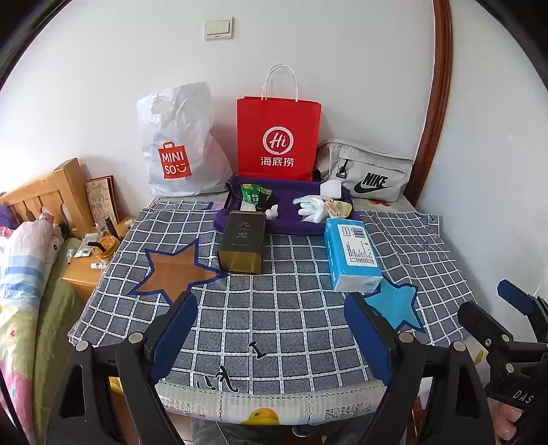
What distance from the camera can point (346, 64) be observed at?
47.2 cm

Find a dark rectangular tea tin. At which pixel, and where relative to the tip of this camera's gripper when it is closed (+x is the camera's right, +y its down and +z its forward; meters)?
[241,241], offset (-0.051, -0.029, 0.242)

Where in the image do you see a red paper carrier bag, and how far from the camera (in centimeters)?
[278, 137], 53.5 centimeters

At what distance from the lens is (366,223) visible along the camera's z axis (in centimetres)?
53.8

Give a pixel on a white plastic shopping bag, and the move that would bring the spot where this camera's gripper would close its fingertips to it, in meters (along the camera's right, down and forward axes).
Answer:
[178,144], offset (-0.227, -0.265, 0.316)

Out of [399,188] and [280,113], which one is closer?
[280,113]

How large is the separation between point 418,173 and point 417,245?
427 millimetres

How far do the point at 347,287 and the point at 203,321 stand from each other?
25.8 centimetres

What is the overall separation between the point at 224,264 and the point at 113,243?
0.362 m

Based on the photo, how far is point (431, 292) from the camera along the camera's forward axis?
0.366 m

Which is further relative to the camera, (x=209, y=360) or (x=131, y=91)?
(x=131, y=91)

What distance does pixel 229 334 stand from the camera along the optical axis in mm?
301

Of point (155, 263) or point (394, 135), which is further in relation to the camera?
point (394, 135)

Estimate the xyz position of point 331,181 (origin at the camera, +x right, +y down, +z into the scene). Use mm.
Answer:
(162, -151, 536)

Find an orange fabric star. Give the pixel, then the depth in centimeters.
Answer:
(173, 270), 38.2 centimeters

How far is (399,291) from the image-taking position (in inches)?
14.42

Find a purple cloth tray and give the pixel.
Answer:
(294,220)

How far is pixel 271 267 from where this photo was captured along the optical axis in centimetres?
41.2

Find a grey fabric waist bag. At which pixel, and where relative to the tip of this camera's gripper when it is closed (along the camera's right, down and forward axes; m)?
(368, 171), offset (0.305, -0.243, 0.455)

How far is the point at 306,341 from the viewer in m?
0.302

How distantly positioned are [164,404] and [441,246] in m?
0.767

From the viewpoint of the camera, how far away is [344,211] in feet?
1.642

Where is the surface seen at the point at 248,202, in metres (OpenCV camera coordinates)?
(-0.056, -0.087, 0.514)
